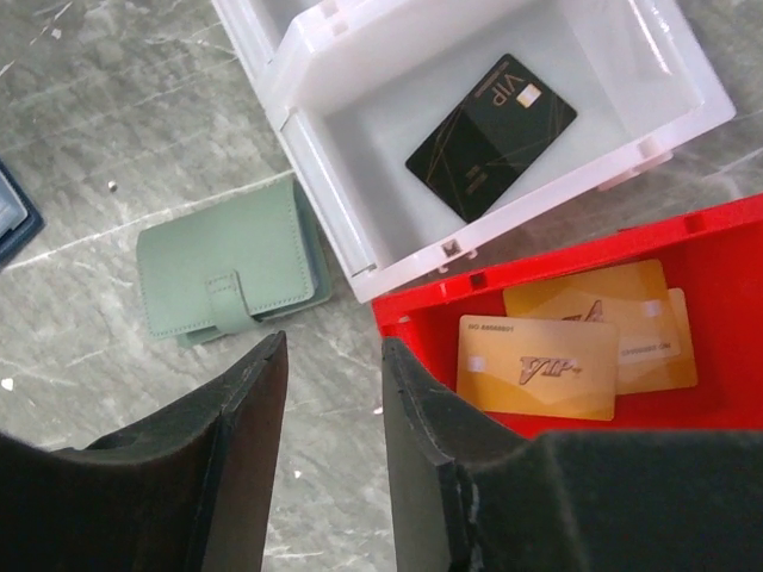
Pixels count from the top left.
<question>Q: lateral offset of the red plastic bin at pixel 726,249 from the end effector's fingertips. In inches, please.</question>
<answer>7 inches to the right</answer>
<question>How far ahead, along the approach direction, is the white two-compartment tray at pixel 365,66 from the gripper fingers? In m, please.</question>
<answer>Roughly 0.18 metres</answer>
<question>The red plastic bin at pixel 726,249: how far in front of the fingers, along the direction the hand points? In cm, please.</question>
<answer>Roughly 8 centimetres</answer>
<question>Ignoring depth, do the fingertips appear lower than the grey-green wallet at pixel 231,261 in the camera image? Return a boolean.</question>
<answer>True</answer>
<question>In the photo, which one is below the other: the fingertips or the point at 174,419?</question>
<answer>The point at 174,419</answer>
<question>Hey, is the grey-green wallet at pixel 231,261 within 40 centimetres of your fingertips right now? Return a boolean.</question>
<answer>True</answer>
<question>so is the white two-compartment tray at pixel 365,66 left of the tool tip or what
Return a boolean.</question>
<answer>False</answer>
